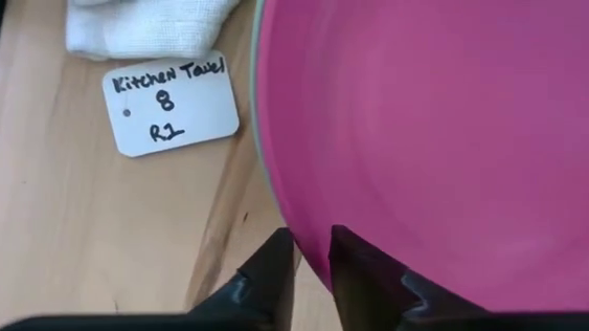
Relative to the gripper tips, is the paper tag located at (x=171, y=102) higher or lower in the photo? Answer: Higher.
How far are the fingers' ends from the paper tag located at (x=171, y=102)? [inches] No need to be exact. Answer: 3 inches.
